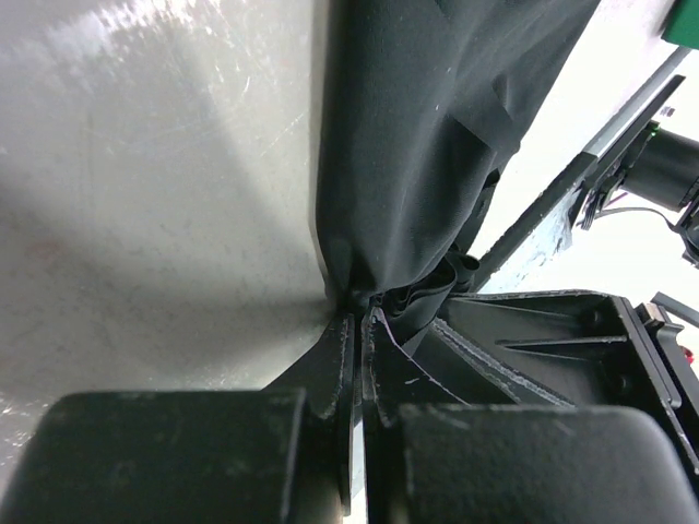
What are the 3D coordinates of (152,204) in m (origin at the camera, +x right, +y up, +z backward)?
(-0.035, 0.010, -0.072)

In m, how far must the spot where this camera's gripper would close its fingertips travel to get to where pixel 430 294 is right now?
0.032

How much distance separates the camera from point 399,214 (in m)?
0.126

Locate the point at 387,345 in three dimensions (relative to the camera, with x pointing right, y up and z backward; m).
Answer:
(0.008, -0.020, -0.106)

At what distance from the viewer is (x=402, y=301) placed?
15.4 cm

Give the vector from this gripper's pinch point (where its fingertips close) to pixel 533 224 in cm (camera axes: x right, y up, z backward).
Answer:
(12.8, 4.7, -15.8)

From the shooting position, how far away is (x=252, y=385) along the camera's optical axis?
132mm

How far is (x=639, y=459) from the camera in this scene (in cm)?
3.0

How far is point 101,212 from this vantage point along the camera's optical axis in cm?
6.6

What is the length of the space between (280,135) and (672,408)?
0.165 meters

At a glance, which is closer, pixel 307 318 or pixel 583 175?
pixel 307 318

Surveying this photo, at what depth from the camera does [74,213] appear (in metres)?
0.063

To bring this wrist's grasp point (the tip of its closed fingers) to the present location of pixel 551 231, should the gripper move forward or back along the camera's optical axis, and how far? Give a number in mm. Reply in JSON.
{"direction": "forward", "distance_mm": 199}

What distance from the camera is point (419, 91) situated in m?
0.101

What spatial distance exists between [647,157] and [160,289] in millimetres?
429

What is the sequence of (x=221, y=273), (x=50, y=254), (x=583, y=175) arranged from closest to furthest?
(x=50, y=254), (x=221, y=273), (x=583, y=175)

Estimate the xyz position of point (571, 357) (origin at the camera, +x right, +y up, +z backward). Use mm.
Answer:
(88, -38, -171)

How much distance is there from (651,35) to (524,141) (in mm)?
153

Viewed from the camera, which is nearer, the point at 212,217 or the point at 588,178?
the point at 212,217

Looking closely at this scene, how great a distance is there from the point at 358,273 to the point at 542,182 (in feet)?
0.593

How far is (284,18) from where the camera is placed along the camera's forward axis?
72mm

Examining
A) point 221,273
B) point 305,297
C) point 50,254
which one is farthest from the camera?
point 305,297

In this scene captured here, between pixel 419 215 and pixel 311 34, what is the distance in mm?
74

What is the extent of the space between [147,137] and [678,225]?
1.517ft

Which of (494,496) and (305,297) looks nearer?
(494,496)

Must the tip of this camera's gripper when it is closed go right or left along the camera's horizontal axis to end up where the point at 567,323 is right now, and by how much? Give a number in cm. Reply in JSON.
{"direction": "right", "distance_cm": 9.1}

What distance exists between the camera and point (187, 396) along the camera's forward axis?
1.35 inches
